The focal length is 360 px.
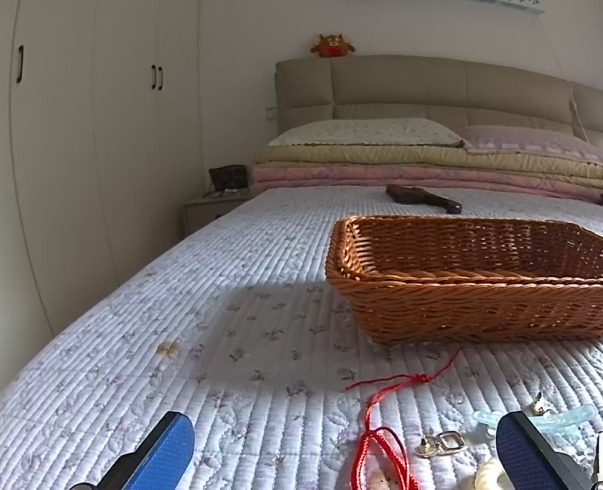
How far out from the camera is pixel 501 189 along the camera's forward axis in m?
1.127

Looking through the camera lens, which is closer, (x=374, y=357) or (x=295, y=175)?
(x=374, y=357)

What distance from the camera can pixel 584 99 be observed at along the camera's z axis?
1457mm

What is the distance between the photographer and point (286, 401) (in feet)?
0.678

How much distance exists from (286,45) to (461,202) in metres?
1.489

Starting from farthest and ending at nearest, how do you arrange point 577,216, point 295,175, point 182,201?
point 182,201 > point 295,175 > point 577,216

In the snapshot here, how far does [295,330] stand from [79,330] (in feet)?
0.769

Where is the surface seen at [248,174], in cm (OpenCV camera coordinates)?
(-30.4, -39.9, 201.3)

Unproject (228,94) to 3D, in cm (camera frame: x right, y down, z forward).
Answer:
(-43.8, -88.4, 195.4)

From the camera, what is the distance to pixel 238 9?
1.804 m

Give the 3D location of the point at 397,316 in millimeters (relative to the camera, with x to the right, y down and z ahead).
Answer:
(64, 47, 232)

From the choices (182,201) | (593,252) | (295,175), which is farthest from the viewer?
(182,201)

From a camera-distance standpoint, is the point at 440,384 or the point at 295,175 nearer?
the point at 440,384

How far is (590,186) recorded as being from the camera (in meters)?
1.065

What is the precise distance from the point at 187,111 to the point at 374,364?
6.436 feet

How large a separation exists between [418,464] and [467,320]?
0.118 metres

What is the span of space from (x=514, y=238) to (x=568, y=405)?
0.231 meters

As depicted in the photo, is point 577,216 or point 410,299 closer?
point 410,299

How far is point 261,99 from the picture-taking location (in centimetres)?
193.8

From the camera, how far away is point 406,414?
18.3cm

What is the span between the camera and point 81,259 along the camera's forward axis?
1.134m

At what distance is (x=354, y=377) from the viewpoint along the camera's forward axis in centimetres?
22.2

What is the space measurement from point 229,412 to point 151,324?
0.160 metres
